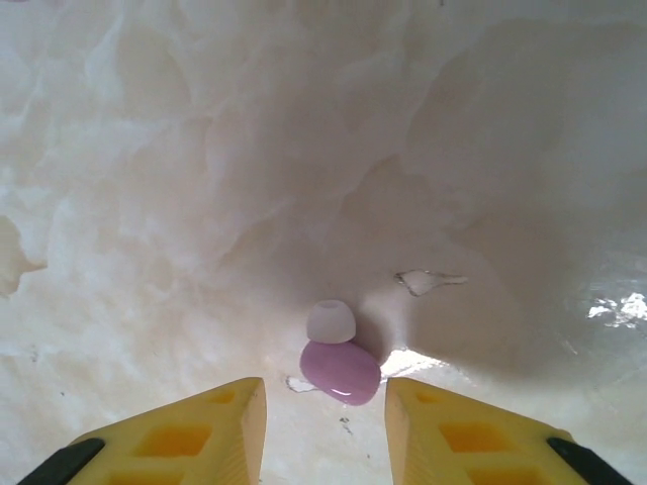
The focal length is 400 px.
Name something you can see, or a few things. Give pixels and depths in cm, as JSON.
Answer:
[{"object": "earbud", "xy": [341, 369], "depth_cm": 10.2}]

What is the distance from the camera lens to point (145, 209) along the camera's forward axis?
0.395 ft

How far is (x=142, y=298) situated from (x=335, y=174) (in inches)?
3.25

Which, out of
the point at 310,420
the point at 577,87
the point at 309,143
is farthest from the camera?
the point at 310,420

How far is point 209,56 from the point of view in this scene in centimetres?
9.7

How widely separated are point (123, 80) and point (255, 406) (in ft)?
0.302

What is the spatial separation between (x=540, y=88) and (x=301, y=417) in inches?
4.31

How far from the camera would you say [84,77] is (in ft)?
0.369

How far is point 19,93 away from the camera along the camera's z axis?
123 mm

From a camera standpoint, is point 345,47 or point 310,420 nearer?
point 345,47

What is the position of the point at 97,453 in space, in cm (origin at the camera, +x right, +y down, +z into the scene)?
(-3.5, 3.2, 6.0)

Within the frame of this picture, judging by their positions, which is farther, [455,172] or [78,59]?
[78,59]

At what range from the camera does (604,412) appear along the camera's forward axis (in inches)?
3.57

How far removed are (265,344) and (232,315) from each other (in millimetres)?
13

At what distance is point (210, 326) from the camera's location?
126 millimetres

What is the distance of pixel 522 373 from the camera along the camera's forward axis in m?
0.095

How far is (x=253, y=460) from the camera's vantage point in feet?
0.265

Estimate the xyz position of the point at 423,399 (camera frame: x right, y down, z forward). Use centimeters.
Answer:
(2.0, 3.1, 7.9)
